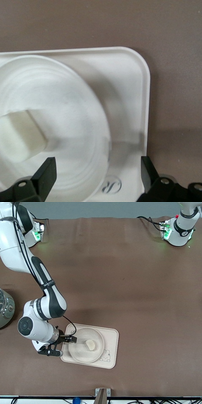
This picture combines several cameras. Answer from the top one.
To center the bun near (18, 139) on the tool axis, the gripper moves 3.8 inches to the left and 0.4 inches up.
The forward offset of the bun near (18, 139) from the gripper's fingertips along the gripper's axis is 1.2 inches.
